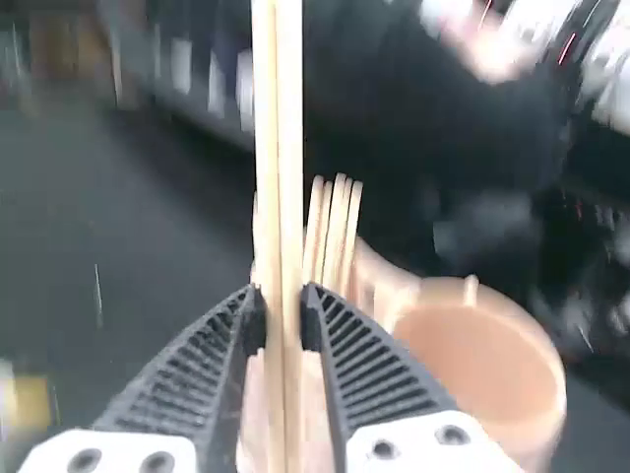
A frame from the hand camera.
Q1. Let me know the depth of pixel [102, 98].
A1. 696 millimeters

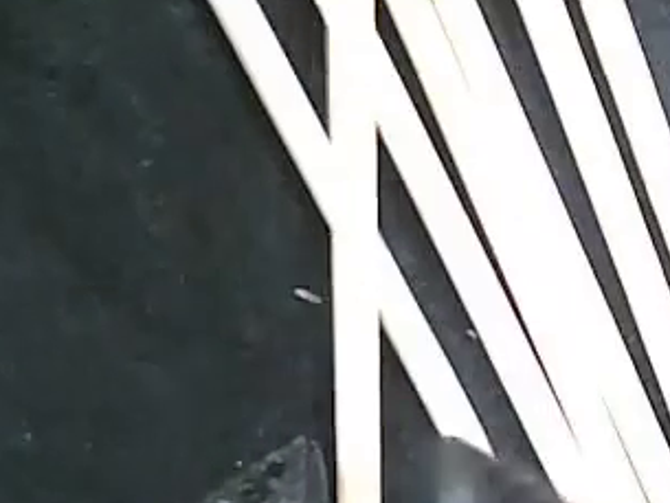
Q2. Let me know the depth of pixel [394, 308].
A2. 141 millimeters

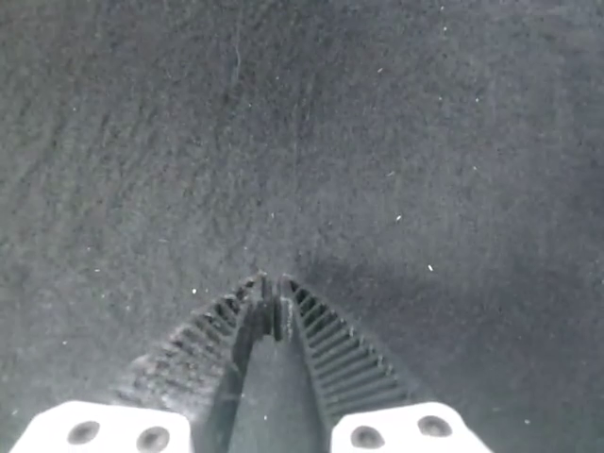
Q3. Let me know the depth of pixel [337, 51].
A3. 154 millimeters

